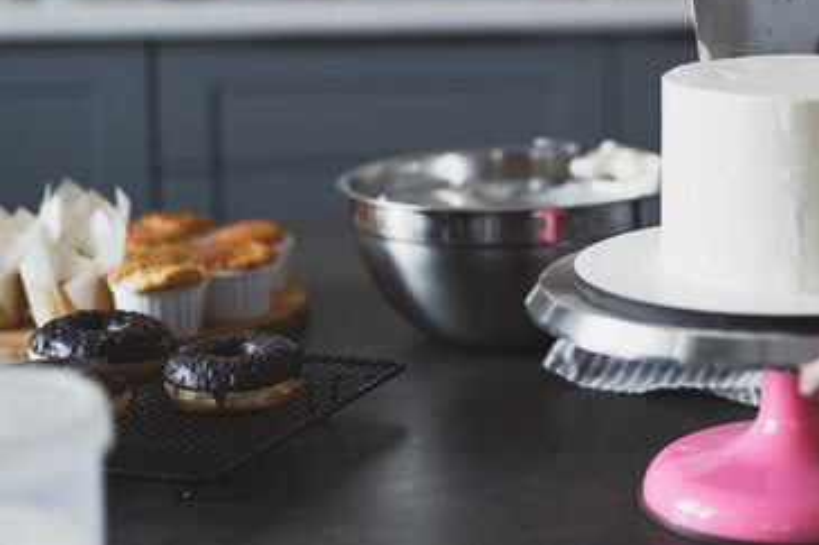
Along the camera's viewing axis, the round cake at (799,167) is 6 feet out.
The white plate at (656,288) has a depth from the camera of 6 feet.
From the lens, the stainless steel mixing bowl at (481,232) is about 7 feet away.
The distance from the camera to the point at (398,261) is 7 feet.
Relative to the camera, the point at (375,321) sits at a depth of 7 feet.
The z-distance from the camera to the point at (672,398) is 7 feet.
